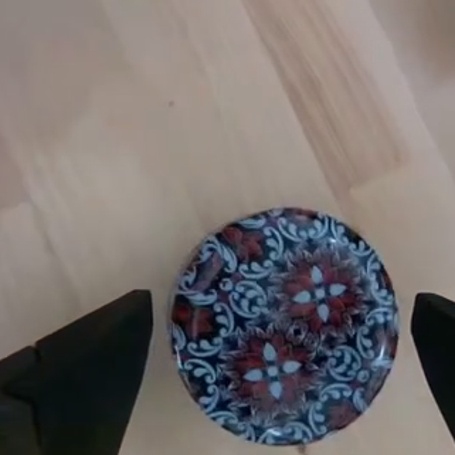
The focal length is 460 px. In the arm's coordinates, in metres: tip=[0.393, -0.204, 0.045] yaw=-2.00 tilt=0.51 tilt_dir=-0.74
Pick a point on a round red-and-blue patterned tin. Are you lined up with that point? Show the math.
Round red-and-blue patterned tin: at (285, 323)
Where the gripper would land: (274, 310)
Error right in the picture ≈ 0.003 m
Error up in the picture ≈ -0.003 m
Picture right, in the arm's axes = (cos(yaw), sin(yaw)) = (cos(-2.00), sin(-2.00)) = (-0.416, -0.909)
Picture up, in the arm's axes = (-sin(yaw), cos(yaw)) = (0.909, -0.416)
Move = error right · picture right + error up · picture up = 0.003 · (-0.416, -0.909) + (-0.003) · (0.909, -0.416) = (-0.004, -0.001) m
New position = tip + move = (0.393, -0.204) + (-0.004, -0.001) = (0.389, -0.205) m
Distance to move = √((-0.004)² + (-0.001)²) = 0.004 m
Lined up (within 0.02 m)? 0.004 < 0.02, so yes
